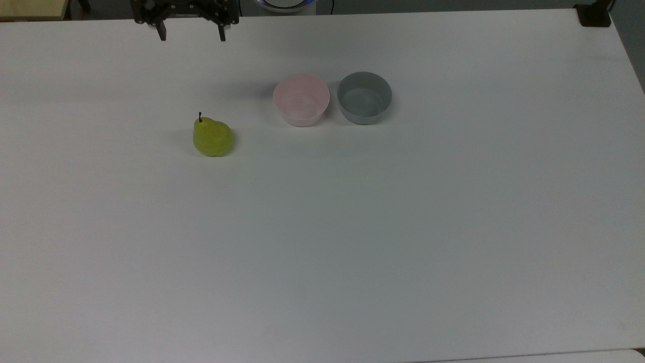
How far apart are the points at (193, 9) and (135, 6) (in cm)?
8.2
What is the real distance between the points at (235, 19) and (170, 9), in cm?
9.3
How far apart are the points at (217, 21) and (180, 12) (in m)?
0.054
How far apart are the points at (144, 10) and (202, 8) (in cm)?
9.4
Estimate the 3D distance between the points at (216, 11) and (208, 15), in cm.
3.2
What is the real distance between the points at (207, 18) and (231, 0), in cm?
4.7
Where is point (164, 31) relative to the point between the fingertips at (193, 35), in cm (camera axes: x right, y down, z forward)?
-4.2, -0.2, -1.6
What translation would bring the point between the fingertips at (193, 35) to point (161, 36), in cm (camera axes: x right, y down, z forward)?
-4.5, 0.8, -1.8
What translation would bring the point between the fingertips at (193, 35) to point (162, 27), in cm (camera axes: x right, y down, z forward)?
-4.0, -0.2, -3.0
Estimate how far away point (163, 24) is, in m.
0.702
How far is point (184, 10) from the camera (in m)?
0.653
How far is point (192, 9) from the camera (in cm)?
64.1
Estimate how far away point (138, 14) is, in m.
0.654
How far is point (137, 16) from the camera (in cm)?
65.7
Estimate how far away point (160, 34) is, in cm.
69.9
